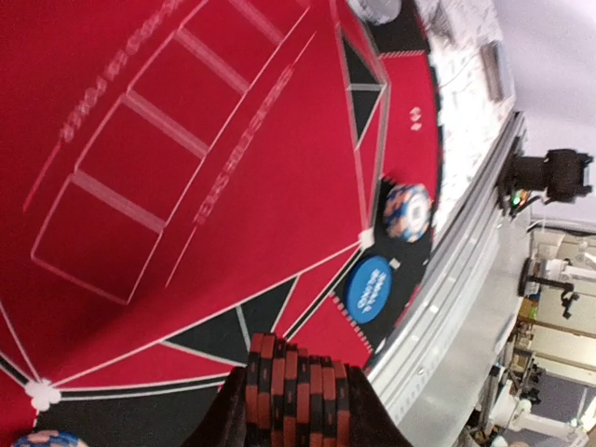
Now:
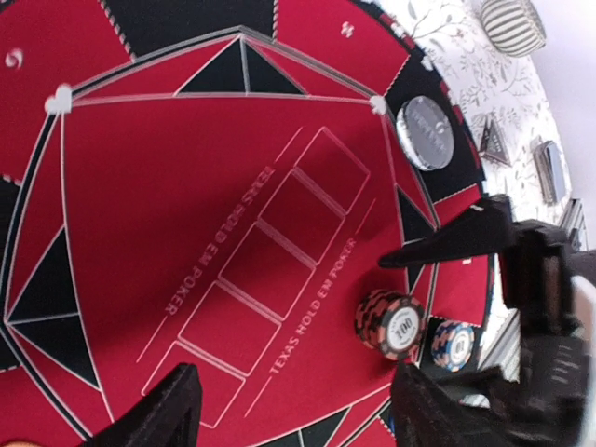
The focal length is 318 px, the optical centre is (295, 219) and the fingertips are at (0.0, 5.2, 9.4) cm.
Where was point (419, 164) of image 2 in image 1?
[365, 15]
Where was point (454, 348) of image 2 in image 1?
[411, 212]
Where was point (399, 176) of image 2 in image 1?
[343, 18]
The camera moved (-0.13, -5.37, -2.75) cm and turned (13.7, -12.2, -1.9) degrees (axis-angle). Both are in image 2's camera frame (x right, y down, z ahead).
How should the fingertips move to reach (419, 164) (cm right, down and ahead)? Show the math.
Match in image 1: (365, 15)
Lens distortion: too large to triangulate
Estimated depth ~ 22.8 cm
Right of the camera ~ 9.5 cm
Down from the camera ~ -4.2 cm
From the fingertips = (right, down, depth) - fingertips = (9.5, -4.2, 22.8) - (0.0, 5.2, 9.4) = (9.5, -9.4, 13.4) cm
Between the fingers? no
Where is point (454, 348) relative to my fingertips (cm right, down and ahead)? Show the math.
Match in image 1: (411, 212)
Lens distortion: too large to triangulate
Estimated depth ~ 21.0 cm
Right of the camera ~ 12.3 cm
Down from the camera ~ 9.9 cm
From the fingertips = (right, down, depth) - fingertips = (12.3, 9.9, 21.0) - (0.0, 5.2, 9.4) = (12.3, 4.7, 11.6) cm
Between the fingers? no
